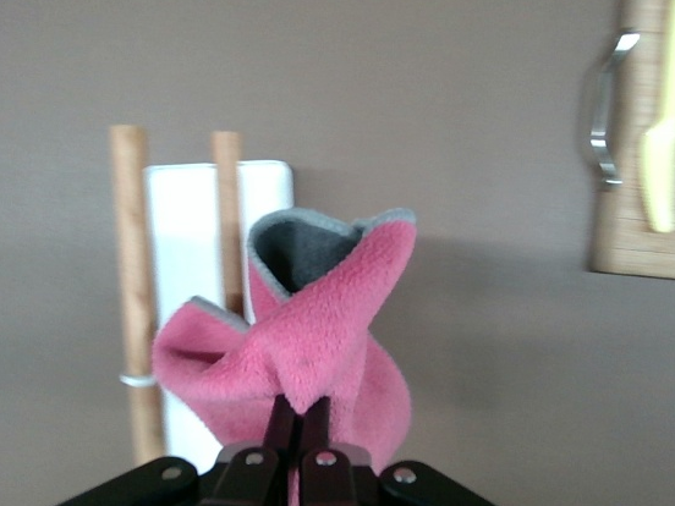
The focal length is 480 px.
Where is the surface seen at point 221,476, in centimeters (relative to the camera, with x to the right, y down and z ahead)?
(-2.7, 5.3, 11.0)

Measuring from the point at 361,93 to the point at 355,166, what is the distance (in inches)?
2.14

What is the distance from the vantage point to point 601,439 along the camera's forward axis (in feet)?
1.214

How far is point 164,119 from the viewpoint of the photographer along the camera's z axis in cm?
34.7

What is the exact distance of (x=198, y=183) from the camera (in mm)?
346

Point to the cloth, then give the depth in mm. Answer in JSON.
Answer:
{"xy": [328, 329], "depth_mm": 149}

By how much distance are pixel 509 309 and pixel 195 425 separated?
0.835ft

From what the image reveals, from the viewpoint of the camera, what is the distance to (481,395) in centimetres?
36.5

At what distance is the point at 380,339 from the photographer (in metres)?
0.360

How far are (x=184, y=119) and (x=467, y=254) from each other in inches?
9.22

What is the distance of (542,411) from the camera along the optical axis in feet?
1.205

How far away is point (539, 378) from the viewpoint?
366 millimetres

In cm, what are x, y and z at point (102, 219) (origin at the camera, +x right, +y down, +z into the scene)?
(-17.4, -2.5, 34.8)

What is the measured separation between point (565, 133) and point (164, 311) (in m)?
0.329

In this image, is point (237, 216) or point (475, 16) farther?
point (475, 16)

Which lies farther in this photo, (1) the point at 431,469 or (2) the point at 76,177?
(2) the point at 76,177

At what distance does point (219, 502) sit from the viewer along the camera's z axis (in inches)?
3.62

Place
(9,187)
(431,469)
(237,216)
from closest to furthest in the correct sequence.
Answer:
1. (431,469)
2. (237,216)
3. (9,187)
